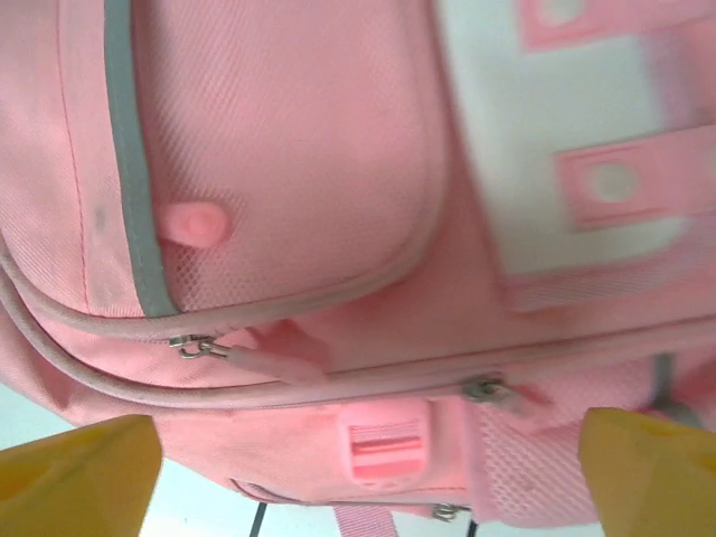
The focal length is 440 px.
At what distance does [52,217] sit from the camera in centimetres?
13.7

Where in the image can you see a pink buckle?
[386, 448]

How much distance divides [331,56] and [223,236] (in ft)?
0.204

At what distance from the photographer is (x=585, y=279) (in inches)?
4.65

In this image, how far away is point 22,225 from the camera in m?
0.139

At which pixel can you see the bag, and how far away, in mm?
(291, 168), 128 mm

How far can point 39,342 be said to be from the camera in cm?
14.3

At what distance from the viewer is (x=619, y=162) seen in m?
0.119

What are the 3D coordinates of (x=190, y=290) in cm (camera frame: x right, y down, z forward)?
(-4.8, 0.5, 12.6)

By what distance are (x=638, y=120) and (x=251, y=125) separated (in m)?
0.109

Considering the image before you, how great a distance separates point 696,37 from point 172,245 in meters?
0.160

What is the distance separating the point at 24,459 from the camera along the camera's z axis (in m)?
0.072

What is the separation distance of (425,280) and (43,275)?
118 mm

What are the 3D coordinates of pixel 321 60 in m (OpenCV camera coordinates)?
(-0.011, -0.063, 0.131)

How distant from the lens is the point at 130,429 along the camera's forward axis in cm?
8.4

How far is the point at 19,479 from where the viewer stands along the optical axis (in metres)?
0.071
